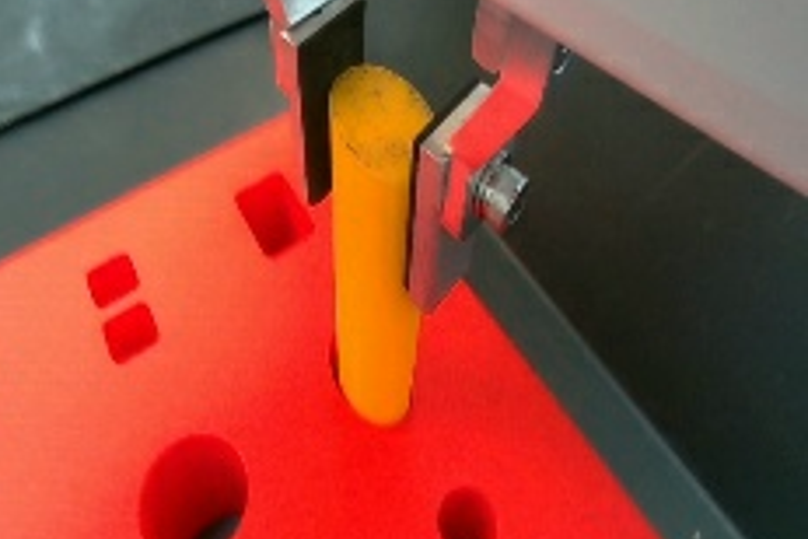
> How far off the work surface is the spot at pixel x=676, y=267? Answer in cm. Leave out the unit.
4.6
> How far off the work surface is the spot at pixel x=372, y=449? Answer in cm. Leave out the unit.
4.9
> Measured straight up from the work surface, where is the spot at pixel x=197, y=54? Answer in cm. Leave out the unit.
0.0
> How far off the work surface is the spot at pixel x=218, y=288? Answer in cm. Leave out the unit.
4.9
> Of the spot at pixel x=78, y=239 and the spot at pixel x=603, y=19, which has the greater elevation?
spot at pixel x=603, y=19
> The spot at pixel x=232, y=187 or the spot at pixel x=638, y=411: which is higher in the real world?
spot at pixel x=232, y=187
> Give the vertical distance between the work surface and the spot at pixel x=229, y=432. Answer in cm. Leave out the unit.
5.0
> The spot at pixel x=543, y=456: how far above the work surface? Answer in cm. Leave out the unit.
4.9
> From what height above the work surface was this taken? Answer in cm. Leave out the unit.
21.5
